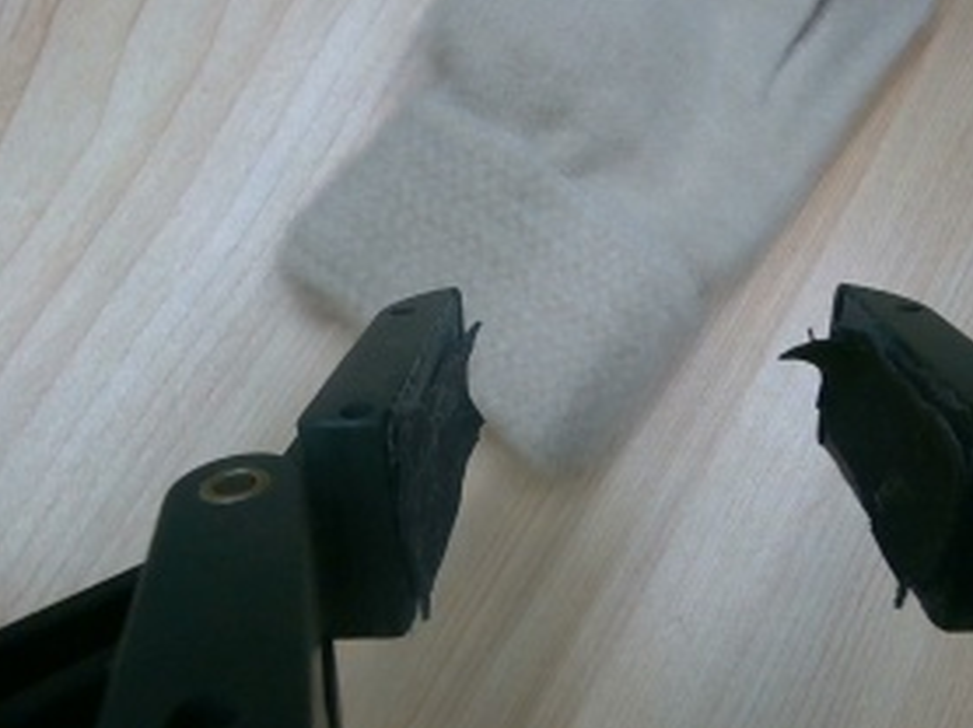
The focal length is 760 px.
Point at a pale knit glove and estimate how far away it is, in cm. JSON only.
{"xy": [579, 180], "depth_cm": 15.6}
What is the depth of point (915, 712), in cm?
16.0
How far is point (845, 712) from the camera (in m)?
0.158
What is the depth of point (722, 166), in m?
0.171
